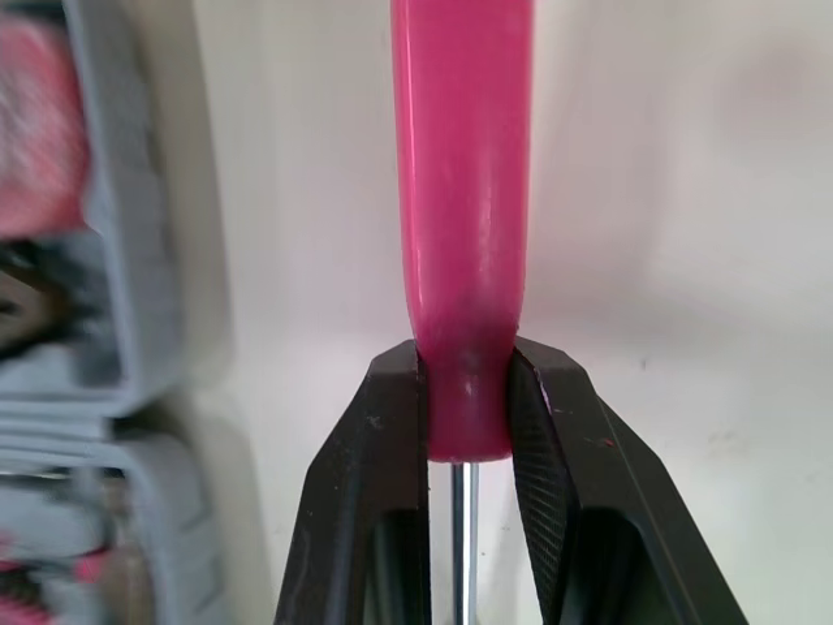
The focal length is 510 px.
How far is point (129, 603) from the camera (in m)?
0.163
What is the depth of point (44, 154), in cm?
13.5
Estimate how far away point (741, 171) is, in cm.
9.8
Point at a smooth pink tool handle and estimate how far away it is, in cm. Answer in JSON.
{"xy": [461, 51], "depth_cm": 7.6}
